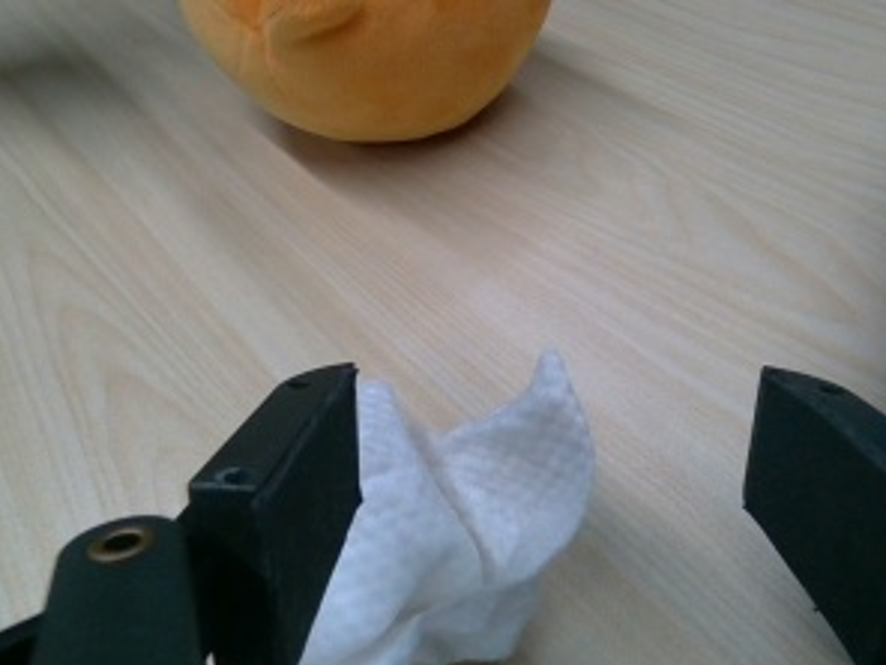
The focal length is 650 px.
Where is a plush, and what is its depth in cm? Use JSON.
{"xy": [372, 70], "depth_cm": 20.7}
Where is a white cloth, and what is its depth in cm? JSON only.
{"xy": [474, 489], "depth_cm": 13.1}
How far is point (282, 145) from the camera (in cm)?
26.9
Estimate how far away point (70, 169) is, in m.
0.274
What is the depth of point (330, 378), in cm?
9.3
